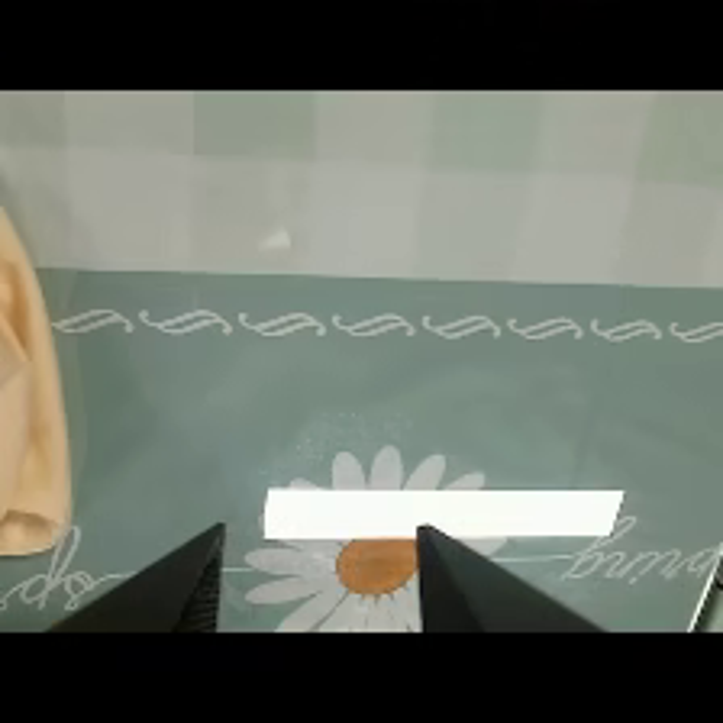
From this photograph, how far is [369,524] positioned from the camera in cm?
33.1

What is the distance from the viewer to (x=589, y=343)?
0.303 meters

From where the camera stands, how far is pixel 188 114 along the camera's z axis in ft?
0.805

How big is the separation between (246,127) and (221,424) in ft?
0.372

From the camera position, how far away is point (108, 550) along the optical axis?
31.8cm

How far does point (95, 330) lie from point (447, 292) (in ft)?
0.438

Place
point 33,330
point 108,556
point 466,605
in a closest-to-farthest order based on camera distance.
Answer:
point 466,605
point 33,330
point 108,556

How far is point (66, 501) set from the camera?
11.42 inches

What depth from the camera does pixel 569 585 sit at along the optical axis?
0.365m

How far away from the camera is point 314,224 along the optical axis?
0.267m

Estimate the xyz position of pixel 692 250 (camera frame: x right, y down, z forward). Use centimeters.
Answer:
(14.8, -6.0, 29.1)

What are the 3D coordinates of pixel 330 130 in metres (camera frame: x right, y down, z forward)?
(0.006, -0.093, 0.253)

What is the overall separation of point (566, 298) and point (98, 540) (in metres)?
0.217

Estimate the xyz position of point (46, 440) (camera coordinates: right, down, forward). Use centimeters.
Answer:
(-9.8, 1.4, 27.3)

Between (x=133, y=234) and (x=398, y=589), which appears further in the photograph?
(x=398, y=589)

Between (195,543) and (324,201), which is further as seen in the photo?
(324,201)

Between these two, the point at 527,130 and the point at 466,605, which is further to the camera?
the point at 527,130

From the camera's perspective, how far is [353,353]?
29.2 cm

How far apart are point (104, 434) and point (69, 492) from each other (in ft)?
0.090

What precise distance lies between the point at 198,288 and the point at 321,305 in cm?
4.6

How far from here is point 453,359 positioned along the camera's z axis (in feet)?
0.979

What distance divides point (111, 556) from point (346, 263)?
0.529 feet

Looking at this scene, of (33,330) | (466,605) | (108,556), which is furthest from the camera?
(108,556)
